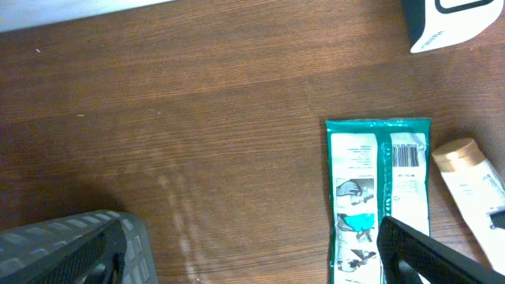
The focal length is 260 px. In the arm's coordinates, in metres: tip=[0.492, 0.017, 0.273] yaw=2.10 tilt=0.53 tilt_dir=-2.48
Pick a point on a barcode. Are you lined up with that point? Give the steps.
Barcode: at (404, 151)
Where the gripper would land: (267, 178)
Offset right in the image ~ 0.187 m
Offset up in the image ~ 0.040 m
Image right, in the arm's axes = (cos(yaw), sin(yaw)) = (cos(2.10), sin(2.10)) = (-0.505, 0.863)
Image up, in the arm's axes = (-sin(yaw), cos(yaw)) = (-0.863, -0.505)
Move = offset right * image right + offset up * image up = 0.187 * (-0.505, 0.863) + 0.040 * (-0.863, -0.505) = (-0.129, 0.141) m
New position = tip + move = (0.492, 0.017) + (-0.129, 0.141) = (0.363, 0.158) m
Distance to move = sqrt((-0.129)**2 + 0.141**2) = 0.191 m
Lined up (within 0.02 m)? 0.191 >= 0.02, so no
